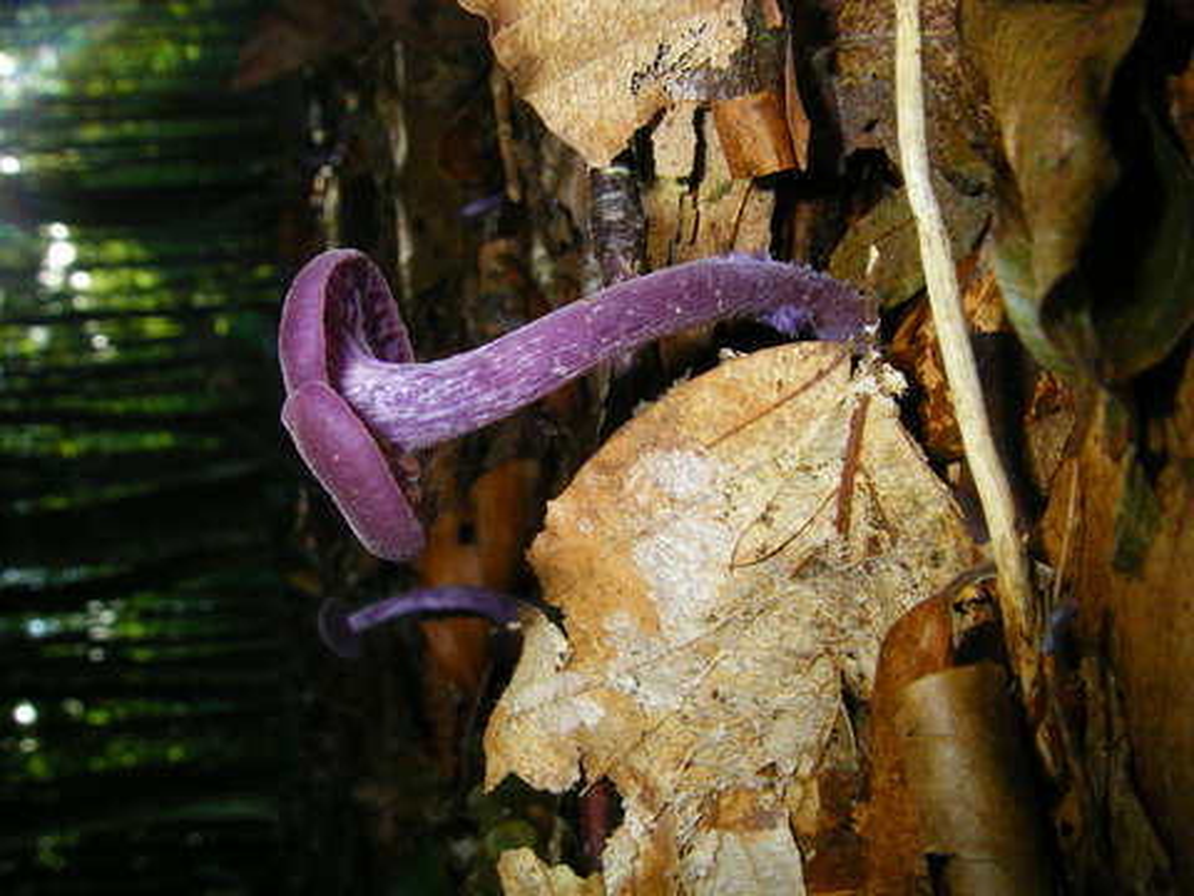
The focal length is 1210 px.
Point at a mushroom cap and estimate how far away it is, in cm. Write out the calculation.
Position in the image: (329, 419)
Opposite edges: (322, 255), (374, 553)
Size in pixels = √((374 − 322)² + (553 − 255)²) = 303 px
Actual size ≈ 3.6 cm
Depth = focal length × actual size / size in pixels = 1210 × 3.6 / 303 = 14.4 cm
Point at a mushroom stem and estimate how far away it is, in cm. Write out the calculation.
Position in the image: (583, 344)
Opposite edges: (354, 409), (851, 289)
Size in pixels = √((851 − 354)² + (409 − 289)²) = 511 px
Actual size ≈ 6.3 cm
Depth = focal length × actual size / size in pixels = 1210 × 6.3 / 511 = 14.9 cm
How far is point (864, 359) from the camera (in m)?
0.15
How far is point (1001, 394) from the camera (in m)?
0.15
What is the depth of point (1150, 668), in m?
0.13
